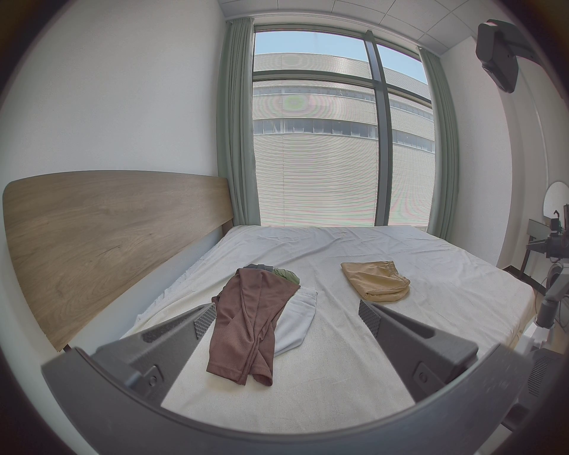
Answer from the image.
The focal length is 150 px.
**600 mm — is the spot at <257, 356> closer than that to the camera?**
yes

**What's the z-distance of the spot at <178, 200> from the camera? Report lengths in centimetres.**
68.6 cm

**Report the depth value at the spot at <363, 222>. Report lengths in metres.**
1.621 m

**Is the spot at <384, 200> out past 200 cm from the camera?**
no

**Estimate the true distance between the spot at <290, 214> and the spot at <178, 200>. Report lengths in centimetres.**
107.2 cm

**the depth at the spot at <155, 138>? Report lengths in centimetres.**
53.9 cm

